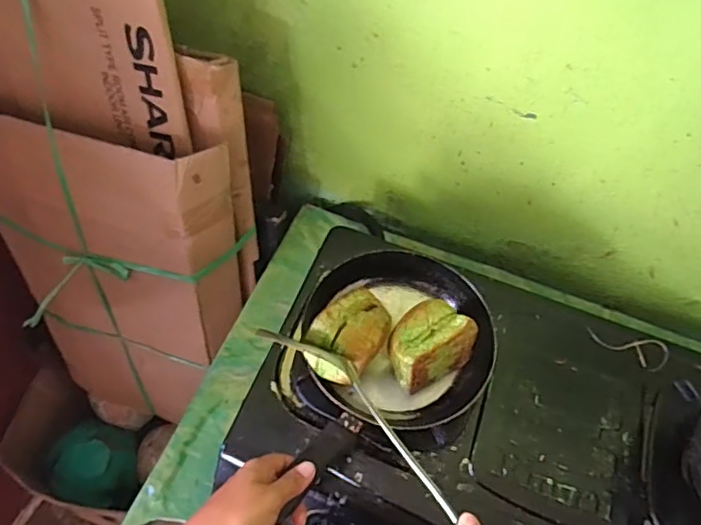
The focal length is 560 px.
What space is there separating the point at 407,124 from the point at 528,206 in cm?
20.7

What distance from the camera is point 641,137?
0.65 m

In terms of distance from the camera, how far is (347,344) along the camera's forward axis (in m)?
0.57

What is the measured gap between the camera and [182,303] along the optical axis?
2.751 feet

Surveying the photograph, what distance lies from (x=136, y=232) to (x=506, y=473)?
1.792ft

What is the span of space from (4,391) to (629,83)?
113.2 centimetres

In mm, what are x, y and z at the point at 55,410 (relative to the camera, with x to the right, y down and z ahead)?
(-664, 332, 1271)

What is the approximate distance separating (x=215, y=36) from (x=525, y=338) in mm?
566

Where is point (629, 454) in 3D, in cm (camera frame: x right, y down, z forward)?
(31.6, 21.8, 64.1)

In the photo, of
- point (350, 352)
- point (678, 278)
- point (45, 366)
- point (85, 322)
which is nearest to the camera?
point (350, 352)

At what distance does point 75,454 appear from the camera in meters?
1.18

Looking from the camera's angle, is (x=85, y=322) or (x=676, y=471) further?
(x=85, y=322)

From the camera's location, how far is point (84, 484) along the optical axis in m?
1.14

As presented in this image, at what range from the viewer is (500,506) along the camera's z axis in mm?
605

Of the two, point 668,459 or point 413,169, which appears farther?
point 413,169

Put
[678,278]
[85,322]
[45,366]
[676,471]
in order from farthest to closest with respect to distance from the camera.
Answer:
1. [45,366]
2. [85,322]
3. [678,278]
4. [676,471]

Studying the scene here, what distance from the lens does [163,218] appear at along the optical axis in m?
0.71

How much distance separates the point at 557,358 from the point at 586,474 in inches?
5.38

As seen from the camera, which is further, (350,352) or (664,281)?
(664,281)

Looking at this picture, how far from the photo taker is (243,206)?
0.78 meters

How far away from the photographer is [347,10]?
25.84 inches

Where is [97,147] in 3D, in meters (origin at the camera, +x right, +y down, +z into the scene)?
(-0.296, -0.135, 0.661)

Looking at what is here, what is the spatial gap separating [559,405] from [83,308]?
28.56 inches
